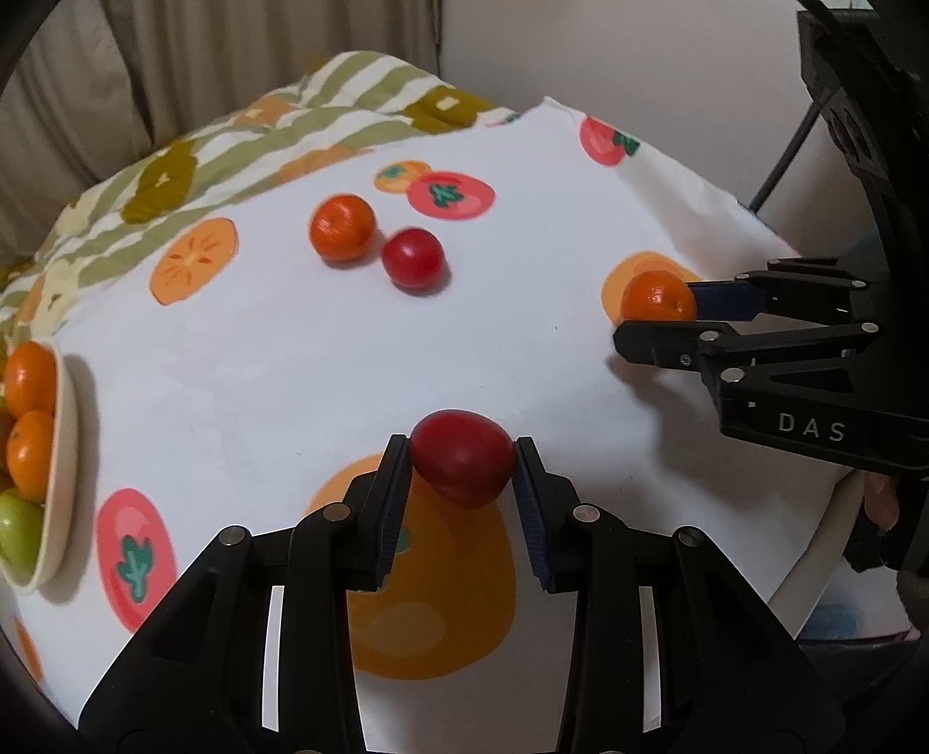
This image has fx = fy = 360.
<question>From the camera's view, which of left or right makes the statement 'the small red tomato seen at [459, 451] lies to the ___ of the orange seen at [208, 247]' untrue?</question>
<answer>left</answer>
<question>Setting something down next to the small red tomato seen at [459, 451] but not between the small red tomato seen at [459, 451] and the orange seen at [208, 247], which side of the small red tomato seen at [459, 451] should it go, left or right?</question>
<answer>right</answer>
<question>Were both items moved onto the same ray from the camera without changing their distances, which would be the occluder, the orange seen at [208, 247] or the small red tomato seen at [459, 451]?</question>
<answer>the small red tomato</answer>
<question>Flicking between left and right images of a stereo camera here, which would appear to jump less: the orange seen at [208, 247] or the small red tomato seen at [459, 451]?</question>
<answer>the orange</answer>
